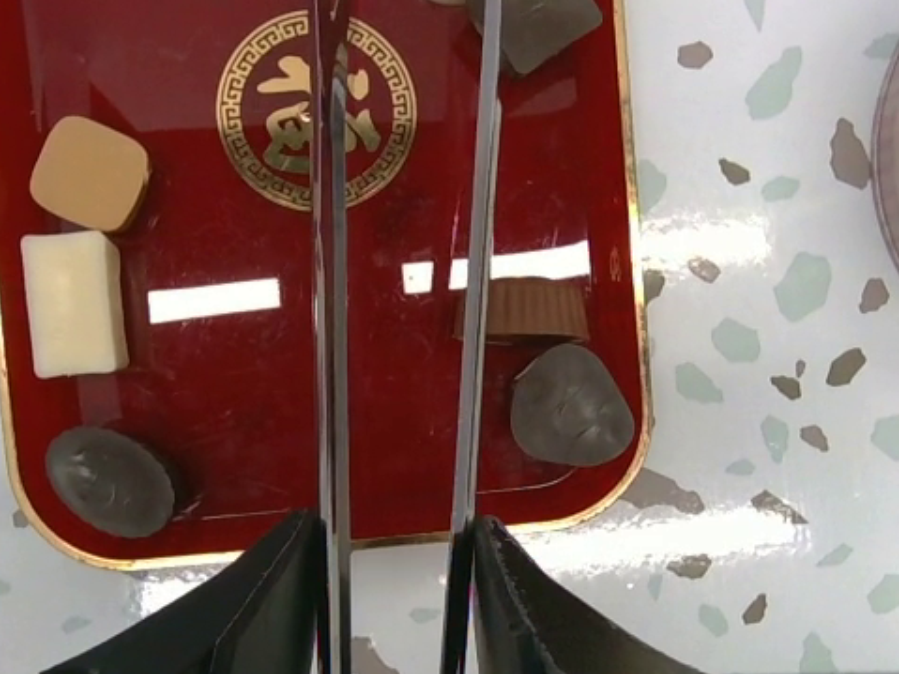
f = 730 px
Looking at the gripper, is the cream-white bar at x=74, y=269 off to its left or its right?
left

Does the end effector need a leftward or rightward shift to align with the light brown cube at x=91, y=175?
left

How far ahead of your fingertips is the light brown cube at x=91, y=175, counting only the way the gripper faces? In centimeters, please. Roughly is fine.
9 cm

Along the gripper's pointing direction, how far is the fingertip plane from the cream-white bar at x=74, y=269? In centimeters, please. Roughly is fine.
7 cm

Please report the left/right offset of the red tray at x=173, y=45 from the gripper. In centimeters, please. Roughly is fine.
left by 6 cm

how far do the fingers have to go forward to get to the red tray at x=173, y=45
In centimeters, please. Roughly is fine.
13 cm

